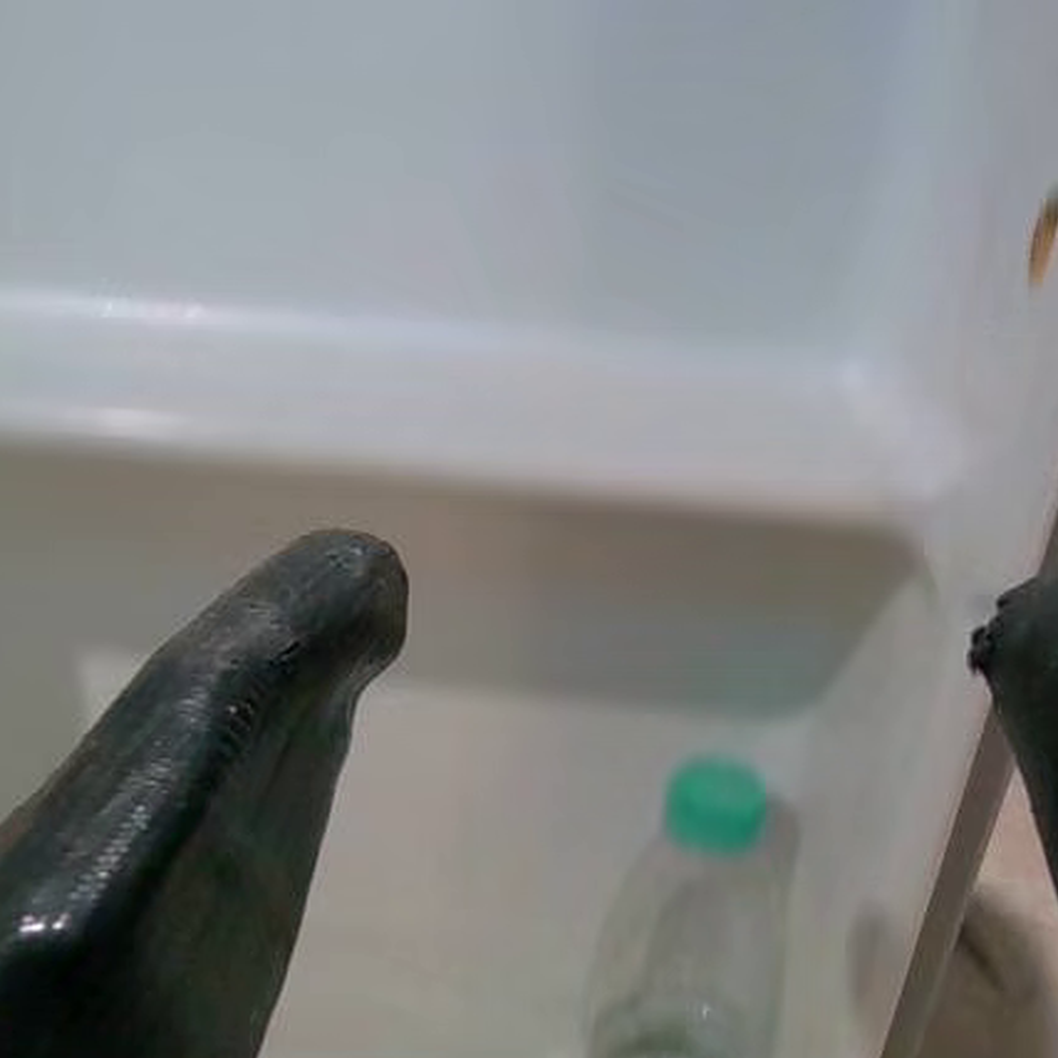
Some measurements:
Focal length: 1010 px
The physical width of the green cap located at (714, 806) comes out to 1.2 inches.
